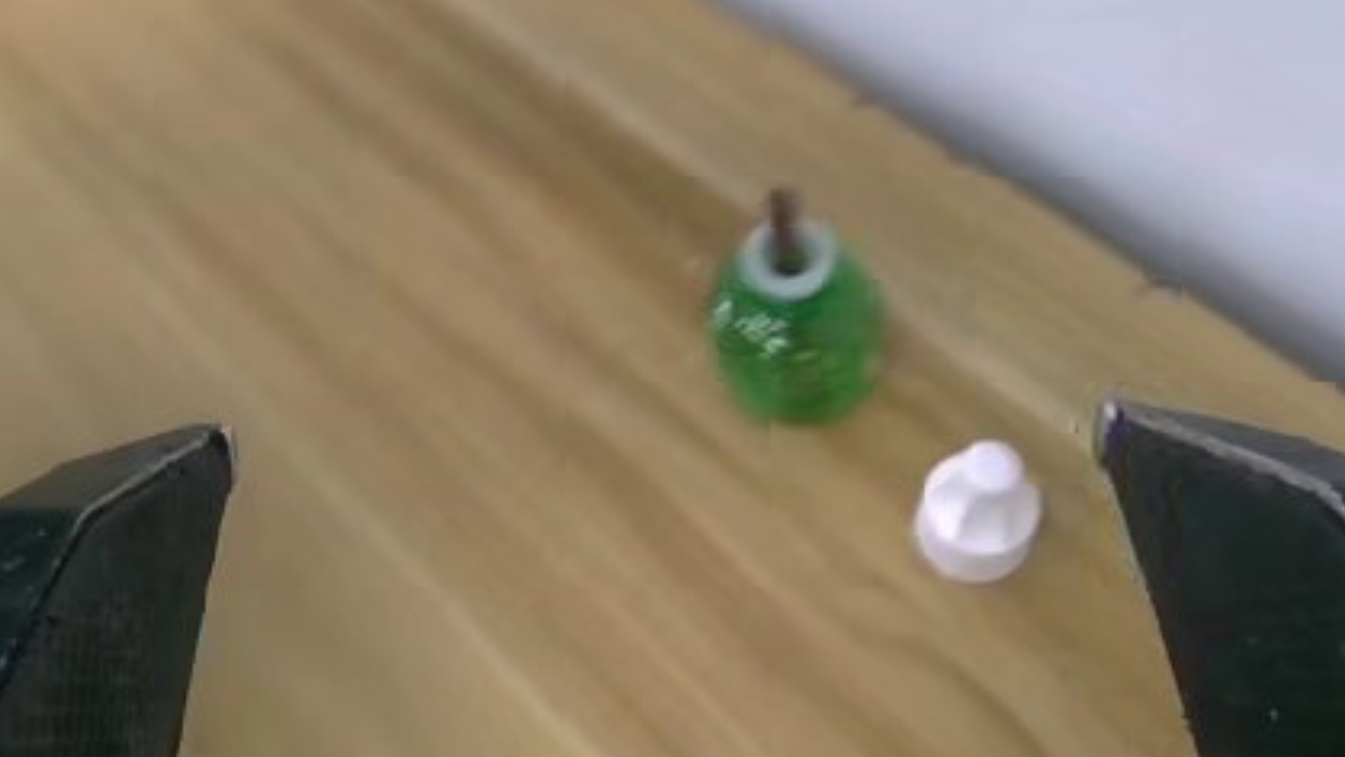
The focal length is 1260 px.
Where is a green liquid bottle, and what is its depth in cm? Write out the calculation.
Pixel: (797, 315)
Opposite edges: (730, 384), (853, 261)
Size in pixels = sqrt((853 - 730)^2 + (384 - 261)^2) = 174 px
Real size: about 4.3 cm
Distance = focal length * real size / size in pixels = 1260 * 4.3 / 174 = 31.1 cm
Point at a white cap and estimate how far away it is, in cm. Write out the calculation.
Pixel: (983, 508)
Opposite edges: (921, 548), (1034, 486)
Size in pixels = sqrt((1034 - 921)^2 + (548 - 486)^2) = 129 px
Real size: about 2.9 cm
Distance = focal length * real size / size in pixels = 1260 * 2.9 / 129 = 28.3 cm
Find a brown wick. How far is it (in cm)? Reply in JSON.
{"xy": [781, 210], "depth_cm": 28.7}
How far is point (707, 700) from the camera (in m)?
0.29
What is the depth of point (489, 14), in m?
0.41
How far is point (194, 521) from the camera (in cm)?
9.6
